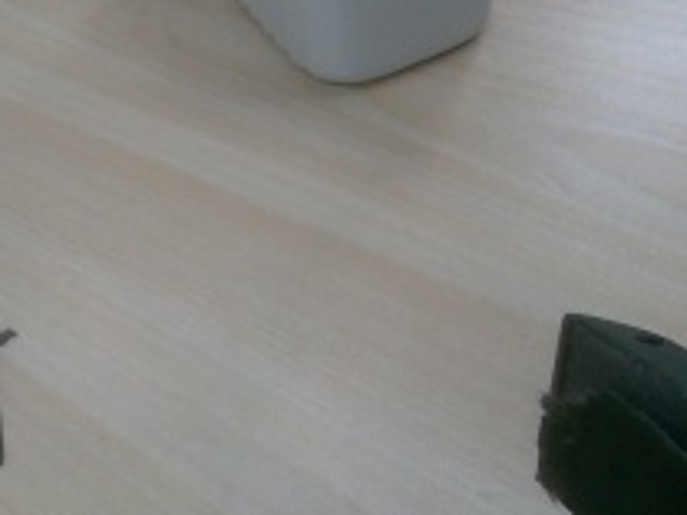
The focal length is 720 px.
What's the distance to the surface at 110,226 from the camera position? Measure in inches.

8.4

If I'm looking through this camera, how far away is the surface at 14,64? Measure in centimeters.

26.8

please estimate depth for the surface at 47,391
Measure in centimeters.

17.7

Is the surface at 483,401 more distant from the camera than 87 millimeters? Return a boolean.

True

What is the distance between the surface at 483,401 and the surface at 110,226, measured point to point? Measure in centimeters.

11.8

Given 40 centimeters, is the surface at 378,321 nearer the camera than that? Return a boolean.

True

